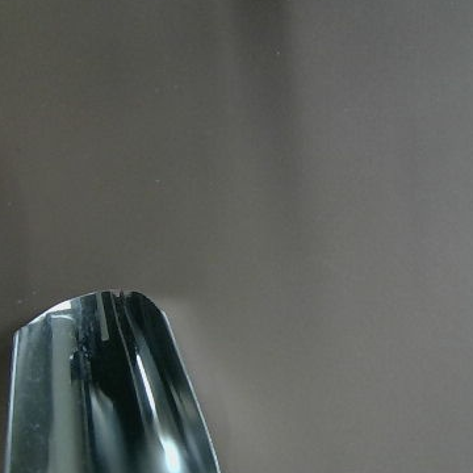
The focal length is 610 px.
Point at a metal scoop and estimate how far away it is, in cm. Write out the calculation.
Location: (108, 453)
Edges: (5, 451), (213, 451)
Apparent size = 213 - 5 = 208 px
Actual size ≈ 9.2 cm
Depth = focal length × actual size / apparent size = 610 × 9.2 / 208 = 27.0 cm
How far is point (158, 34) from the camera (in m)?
0.287
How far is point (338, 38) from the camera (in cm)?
29.0
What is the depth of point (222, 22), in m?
0.288
